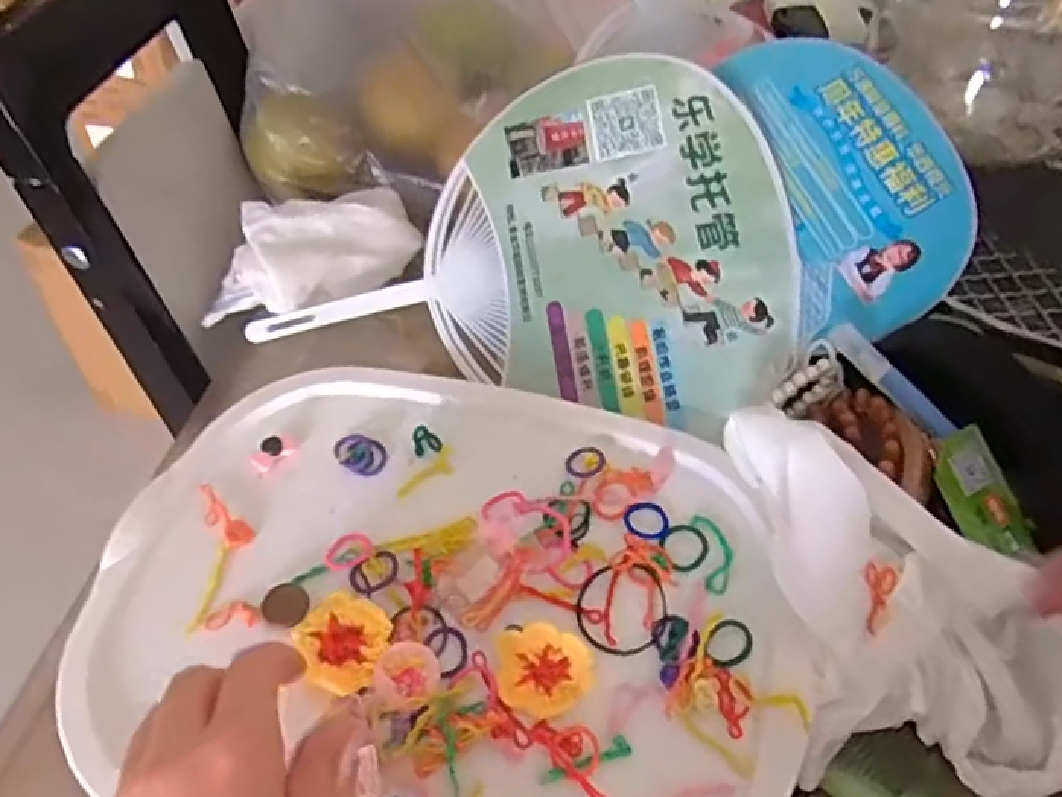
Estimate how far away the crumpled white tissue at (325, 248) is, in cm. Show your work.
Opposite edges: (222, 280), (422, 242)
Real span ≈ 12.7 cm
Span in the image = √((422 − 222)² + (280 − 242)²) = 204 px
Focal length ≈ 850 px
Distance from the camera = focal length × real span ÷ span in the image = 850 × 12.7 ÷ 204 = 52.9 cm
